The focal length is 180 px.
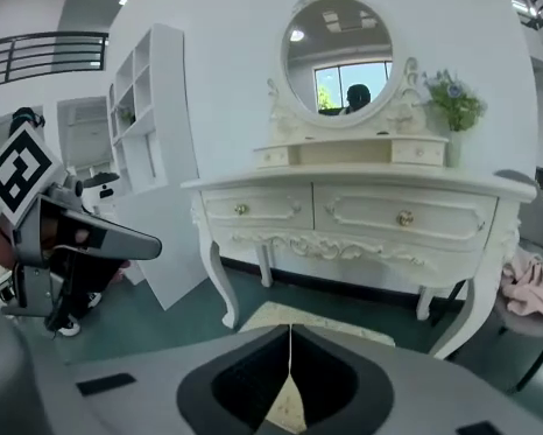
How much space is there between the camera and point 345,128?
61.5 cm

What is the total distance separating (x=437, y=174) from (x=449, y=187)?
0.03 m

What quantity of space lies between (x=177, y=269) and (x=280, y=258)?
741 millimetres

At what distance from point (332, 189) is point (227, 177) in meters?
0.28

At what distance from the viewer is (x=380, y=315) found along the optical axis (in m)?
0.78

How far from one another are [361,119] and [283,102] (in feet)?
1.07

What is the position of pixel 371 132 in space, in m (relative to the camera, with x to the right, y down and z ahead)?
(0.363, -0.327, 0.572)

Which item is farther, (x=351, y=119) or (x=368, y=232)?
(x=351, y=119)

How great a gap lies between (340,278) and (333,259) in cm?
64.7

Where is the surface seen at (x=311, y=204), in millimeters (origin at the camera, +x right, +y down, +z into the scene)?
(95, -31, 414)

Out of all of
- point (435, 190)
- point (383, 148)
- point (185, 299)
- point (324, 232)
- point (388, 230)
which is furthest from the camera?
point (185, 299)

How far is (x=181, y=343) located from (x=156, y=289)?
0.41 metres

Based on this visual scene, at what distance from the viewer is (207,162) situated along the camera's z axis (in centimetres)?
99.0

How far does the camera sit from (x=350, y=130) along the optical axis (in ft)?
2.00

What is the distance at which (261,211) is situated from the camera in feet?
1.62

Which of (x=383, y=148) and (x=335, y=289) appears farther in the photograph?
(x=335, y=289)

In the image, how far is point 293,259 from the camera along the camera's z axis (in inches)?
43.26

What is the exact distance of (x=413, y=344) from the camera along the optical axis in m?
0.57

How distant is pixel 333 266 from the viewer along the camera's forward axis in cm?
96.5

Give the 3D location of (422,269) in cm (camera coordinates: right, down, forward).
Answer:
(32.6, 10.8, 29.2)

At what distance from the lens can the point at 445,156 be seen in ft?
1.36

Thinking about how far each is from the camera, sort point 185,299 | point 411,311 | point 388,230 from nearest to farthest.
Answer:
point 388,230, point 411,311, point 185,299

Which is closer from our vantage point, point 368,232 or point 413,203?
point 413,203
